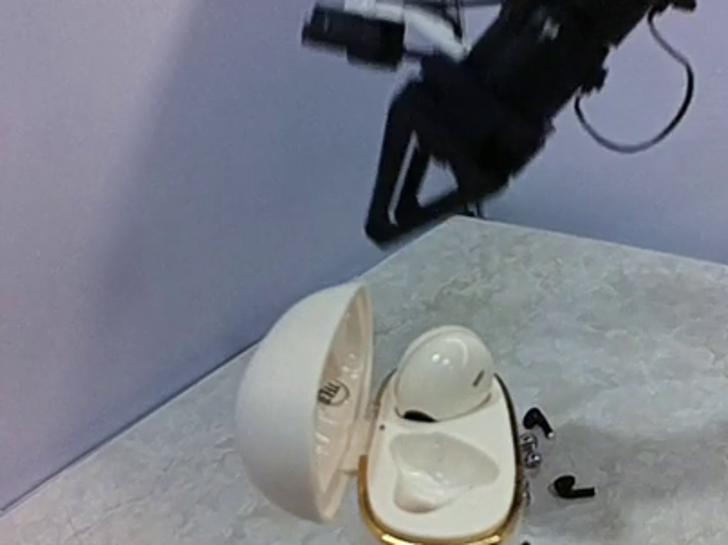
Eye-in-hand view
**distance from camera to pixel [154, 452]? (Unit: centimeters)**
55 centimeters.

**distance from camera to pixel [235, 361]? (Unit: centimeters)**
66 centimeters.

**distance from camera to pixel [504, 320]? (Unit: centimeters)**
64 centimeters.

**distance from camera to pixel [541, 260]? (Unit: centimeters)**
75 centimeters.

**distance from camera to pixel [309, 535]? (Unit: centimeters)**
43 centimeters.

